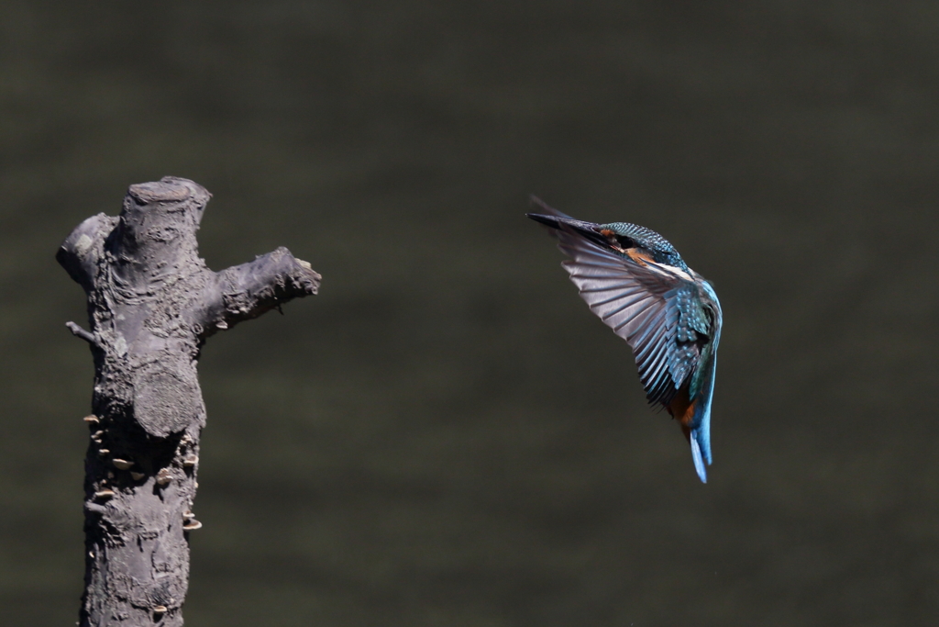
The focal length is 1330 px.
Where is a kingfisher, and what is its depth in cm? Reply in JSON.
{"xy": [648, 312], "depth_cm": 56.1}
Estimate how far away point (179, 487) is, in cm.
50.7
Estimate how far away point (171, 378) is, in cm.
49.6
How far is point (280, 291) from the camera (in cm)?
51.2
